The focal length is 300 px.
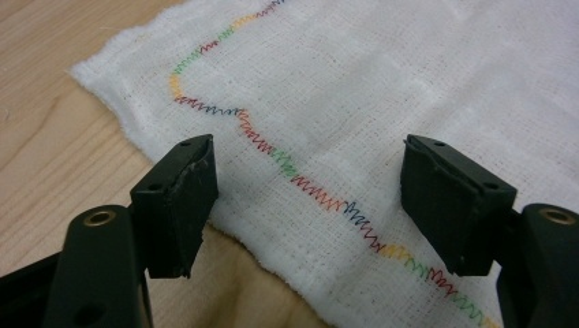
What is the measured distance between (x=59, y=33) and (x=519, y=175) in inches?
7.78

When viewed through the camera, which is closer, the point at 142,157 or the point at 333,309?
the point at 333,309

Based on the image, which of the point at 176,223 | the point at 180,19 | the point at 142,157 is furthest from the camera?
the point at 180,19

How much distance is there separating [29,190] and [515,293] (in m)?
0.15

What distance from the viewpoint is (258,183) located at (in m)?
0.11

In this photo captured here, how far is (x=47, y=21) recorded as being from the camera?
0.441 feet

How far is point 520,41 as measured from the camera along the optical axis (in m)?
0.14

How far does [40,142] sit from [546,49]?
0.22 meters

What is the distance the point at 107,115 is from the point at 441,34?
0.15 metres

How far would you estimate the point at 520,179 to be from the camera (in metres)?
0.10

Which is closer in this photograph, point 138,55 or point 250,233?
point 250,233

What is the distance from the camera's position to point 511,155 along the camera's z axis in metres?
0.11

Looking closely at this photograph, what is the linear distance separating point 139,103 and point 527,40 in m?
0.17

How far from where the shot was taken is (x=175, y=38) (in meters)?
0.13

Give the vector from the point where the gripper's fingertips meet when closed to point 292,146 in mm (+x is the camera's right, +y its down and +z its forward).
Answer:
(-3, -2, 5)

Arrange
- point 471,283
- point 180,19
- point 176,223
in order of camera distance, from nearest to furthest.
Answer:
1. point 176,223
2. point 471,283
3. point 180,19

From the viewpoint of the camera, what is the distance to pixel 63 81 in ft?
0.40

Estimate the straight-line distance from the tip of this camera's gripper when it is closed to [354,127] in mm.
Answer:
25

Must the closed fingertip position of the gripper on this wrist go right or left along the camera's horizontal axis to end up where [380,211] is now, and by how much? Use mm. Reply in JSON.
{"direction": "right", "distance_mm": 25}

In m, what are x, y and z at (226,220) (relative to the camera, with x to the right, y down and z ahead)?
(-0.022, 0.019, 0.102)

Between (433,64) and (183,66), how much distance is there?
0.11m

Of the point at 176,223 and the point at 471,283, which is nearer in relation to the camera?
the point at 176,223

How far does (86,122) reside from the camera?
0.12 meters

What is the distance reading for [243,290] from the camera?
0.09m

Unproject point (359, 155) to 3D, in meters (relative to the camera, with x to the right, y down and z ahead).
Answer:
(0.026, -0.003, 0.112)

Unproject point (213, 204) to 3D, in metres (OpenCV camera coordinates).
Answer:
(-0.024, 0.013, 0.095)

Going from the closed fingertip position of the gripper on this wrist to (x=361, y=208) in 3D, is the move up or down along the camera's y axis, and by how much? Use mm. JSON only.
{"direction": "down", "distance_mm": 19}
